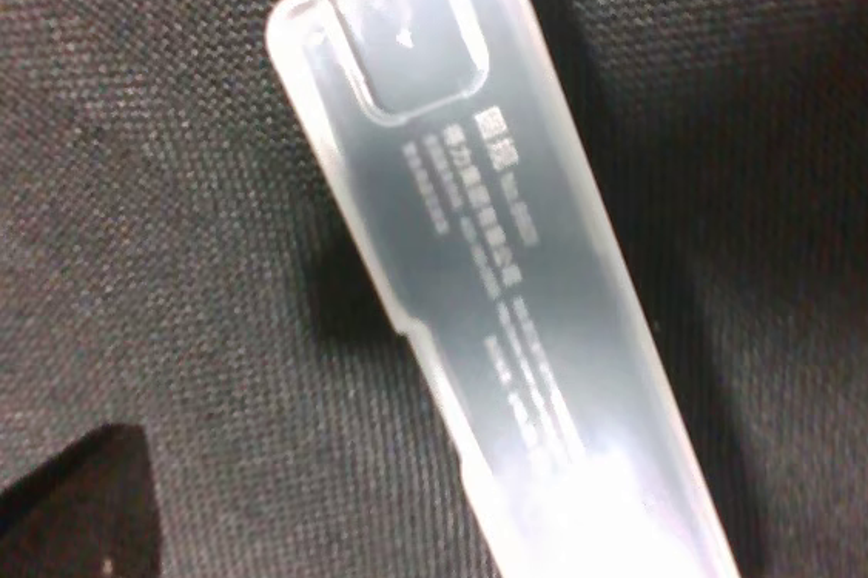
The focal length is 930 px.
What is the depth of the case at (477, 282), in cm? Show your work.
Physical span ≈ 3.3 cm
Opposite edges: (388, 315), (613, 232)
Span in pixels = √((613 - 388)² + (315 - 232)²) = 240 px
Depth = focal length · physical span / span in pixels = 930 · 3.3 / 240 = 12.8 cm
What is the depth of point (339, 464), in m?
0.152
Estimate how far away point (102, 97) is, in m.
0.129
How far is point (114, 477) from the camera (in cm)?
11.0
